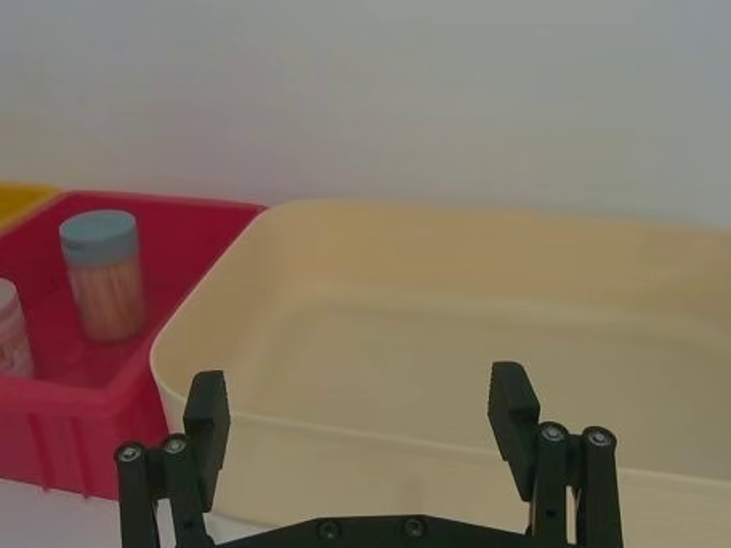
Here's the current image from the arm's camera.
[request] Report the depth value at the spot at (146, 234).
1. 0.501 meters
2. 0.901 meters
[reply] 1
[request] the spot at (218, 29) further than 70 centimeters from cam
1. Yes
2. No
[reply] 2
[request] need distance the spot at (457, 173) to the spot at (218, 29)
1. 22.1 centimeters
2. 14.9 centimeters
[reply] 1
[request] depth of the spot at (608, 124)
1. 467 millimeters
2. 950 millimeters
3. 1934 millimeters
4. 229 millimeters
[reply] 1
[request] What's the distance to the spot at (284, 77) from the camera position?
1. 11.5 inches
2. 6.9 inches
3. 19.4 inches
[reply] 3
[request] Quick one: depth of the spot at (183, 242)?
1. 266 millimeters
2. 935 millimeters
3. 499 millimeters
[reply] 3
